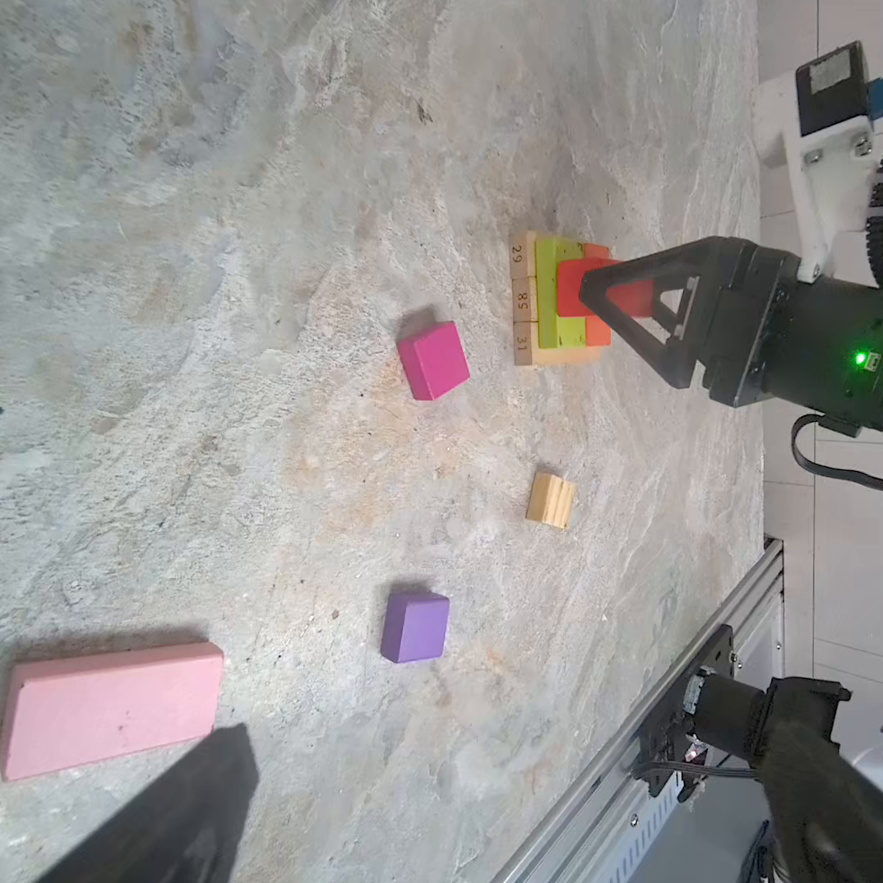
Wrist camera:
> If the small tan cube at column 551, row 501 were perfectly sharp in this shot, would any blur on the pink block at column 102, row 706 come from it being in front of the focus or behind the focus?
in front of the focus
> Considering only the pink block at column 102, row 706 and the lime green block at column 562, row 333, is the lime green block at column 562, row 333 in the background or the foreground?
the background
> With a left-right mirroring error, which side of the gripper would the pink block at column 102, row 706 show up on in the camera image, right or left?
right
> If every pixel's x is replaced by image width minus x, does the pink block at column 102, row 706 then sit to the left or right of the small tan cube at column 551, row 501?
right
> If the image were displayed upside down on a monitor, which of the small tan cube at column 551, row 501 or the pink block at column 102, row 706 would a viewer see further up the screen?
the pink block
